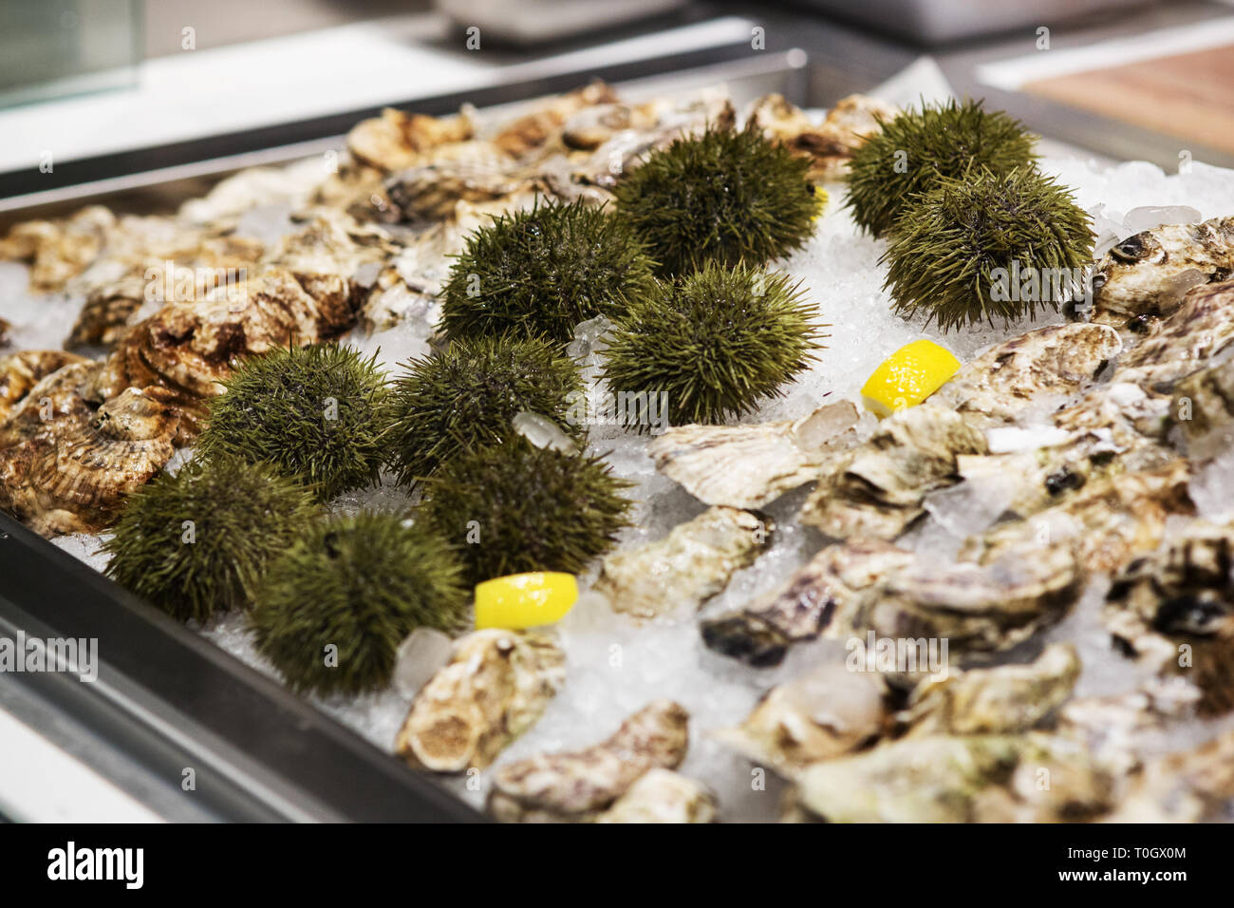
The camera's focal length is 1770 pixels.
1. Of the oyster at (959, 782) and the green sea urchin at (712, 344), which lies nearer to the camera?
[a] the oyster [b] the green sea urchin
[a]
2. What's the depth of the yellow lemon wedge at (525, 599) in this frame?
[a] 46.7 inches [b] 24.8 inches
[b]
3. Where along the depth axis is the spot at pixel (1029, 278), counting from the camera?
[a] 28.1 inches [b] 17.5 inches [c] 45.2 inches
[a]
